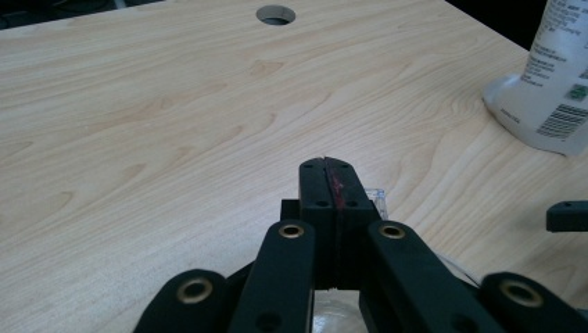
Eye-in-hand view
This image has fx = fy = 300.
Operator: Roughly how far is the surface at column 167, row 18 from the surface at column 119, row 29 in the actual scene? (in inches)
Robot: 2.1
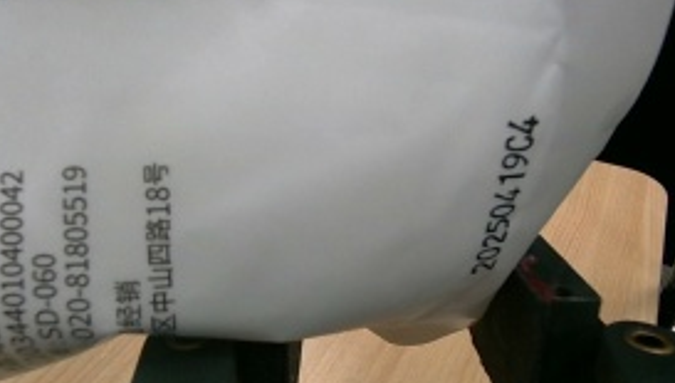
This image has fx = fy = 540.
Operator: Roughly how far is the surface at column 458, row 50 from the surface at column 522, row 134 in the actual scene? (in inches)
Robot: 0.5
